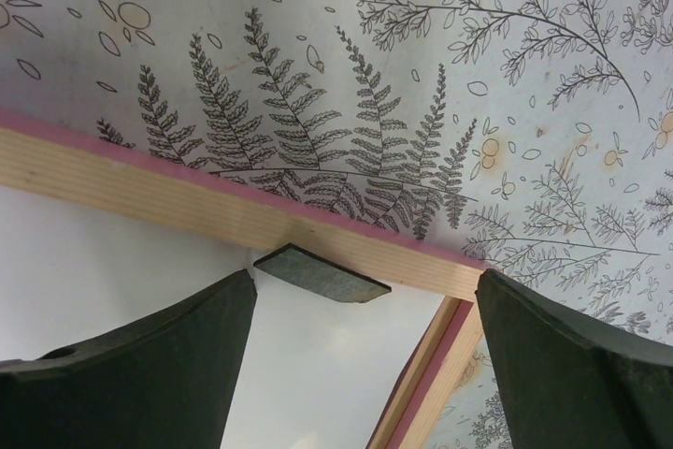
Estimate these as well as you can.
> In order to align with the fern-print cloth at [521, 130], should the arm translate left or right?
Right.
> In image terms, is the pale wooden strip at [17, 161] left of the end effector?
Yes.
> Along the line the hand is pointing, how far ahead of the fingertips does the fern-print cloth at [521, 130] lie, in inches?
About 2.7 inches.
